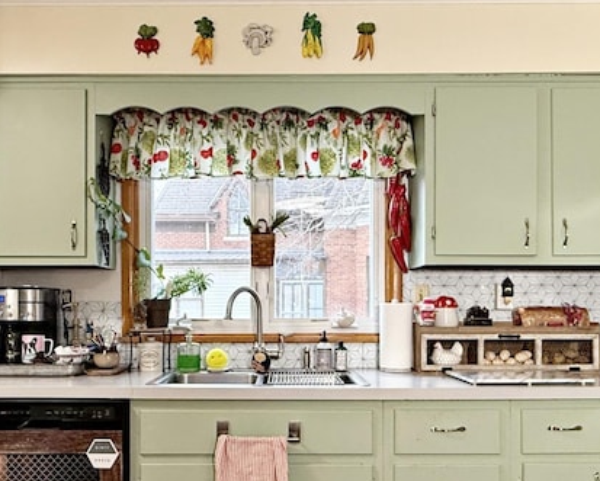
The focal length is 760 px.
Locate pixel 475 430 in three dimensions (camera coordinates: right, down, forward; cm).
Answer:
(65, 70, 276)

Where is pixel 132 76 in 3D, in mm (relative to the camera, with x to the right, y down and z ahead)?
(-702, -687, 3250)

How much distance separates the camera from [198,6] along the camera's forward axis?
3293 mm

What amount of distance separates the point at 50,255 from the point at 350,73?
1.48 meters

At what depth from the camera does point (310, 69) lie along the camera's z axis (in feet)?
10.7

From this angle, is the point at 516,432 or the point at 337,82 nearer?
the point at 516,432

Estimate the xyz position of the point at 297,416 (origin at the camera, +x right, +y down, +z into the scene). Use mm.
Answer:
(-11, 643, 2749)

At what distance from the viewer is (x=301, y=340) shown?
3500mm

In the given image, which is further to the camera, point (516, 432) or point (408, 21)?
point (408, 21)

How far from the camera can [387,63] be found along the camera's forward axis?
10.7 feet

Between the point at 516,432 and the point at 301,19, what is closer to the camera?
the point at 516,432

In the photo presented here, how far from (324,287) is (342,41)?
111cm

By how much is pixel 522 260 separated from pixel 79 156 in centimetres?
191

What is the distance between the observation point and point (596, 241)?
3.21 meters

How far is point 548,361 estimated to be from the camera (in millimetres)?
3403

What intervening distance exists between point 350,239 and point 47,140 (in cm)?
142

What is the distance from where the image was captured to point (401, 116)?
347 cm

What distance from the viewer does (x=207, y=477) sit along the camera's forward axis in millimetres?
2734

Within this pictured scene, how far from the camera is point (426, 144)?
3.25m

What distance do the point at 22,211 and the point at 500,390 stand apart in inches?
80.8

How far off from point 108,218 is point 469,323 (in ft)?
5.48
